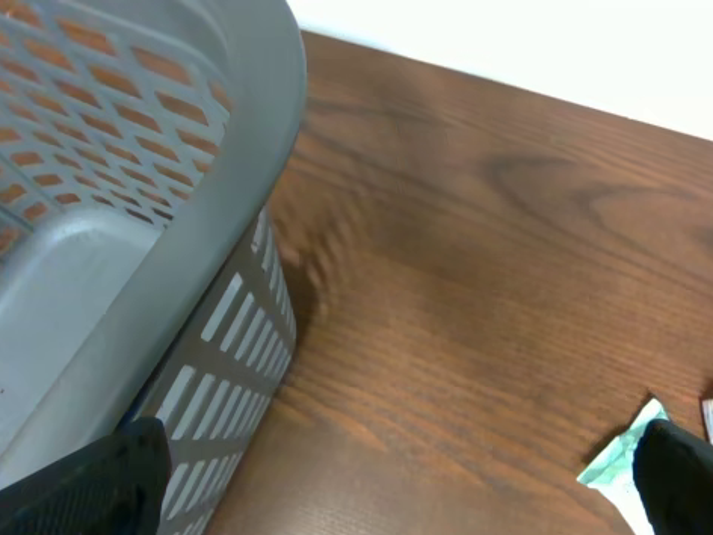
Quick check: fingertips to the packet at (604, 476), along the approach axis, how far?
a: 12 cm
b: 18 cm
b: 18 cm

How far apart sideways are the gripper tips and the packet at (604, 476), and in what direction?
a: right 15 cm
b: left 15 cm
a: right 15 cm

